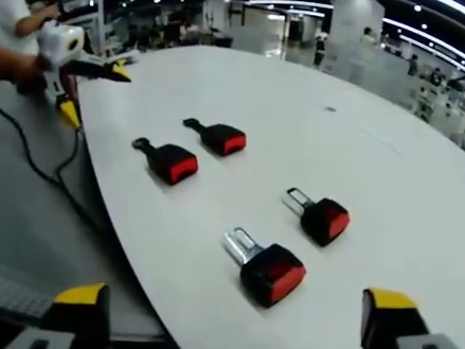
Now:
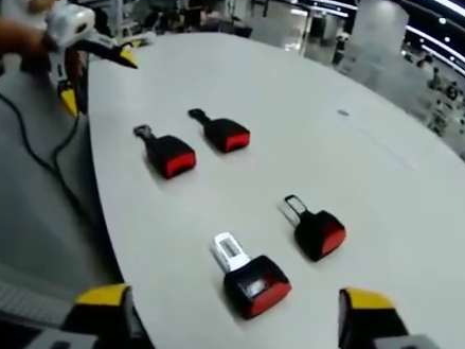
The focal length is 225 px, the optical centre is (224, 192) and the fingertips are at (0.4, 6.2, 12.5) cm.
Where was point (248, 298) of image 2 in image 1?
[267, 285]
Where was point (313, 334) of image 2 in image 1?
[332, 315]
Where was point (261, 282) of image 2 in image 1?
[277, 269]
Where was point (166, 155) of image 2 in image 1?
[169, 162]
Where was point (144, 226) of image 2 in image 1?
[154, 230]
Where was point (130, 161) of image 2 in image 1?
[133, 172]
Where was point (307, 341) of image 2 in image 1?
[328, 322]
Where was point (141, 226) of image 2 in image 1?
[151, 230]
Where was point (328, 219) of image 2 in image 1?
[331, 205]
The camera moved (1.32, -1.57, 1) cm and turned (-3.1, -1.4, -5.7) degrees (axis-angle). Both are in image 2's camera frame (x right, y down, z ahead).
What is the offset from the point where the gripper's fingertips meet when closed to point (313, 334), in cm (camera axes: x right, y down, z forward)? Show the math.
Match in image 1: (332, 315)
Lens distortion: too large to triangulate
Depth: about 17.1 cm
Right of the camera: about 8.4 cm
Down from the camera: about 13.5 cm
Offset = (right, down, depth) - fingertips = (8.4, 13.5, 17.1) - (0.4, 6.2, 12.5) = (8.0, 7.3, 4.6) cm
Between the fingers? no
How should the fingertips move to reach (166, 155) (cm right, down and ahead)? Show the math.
Match in image 1: (169, 162)
Lens distortion: small
Without the rotation = (169, 162) rotated by (3.1, 1.4, 5.7) degrees = (178, 145)
Shift in x = 178 - 166 = 12 px
Pixels from centre = 178 - 224 = -46 px
Depth = (focal length * move right - pixels from centre * move ahead) / shift = (225 * 1.32 - (-46) * 1) / 12 = (297 - (-46)) / 12 = 343 / 12 = 28.6 cm
Right of the camera: about -7.6 cm
Down from the camera: about -4.9 cm
Offset = (right, down, depth) - fingertips = (-7.6, -4.9, 28.6) - (0.4, 6.2, 12.5) = (-8.0, -11.1, 16.1) cm
Between the fingers? no
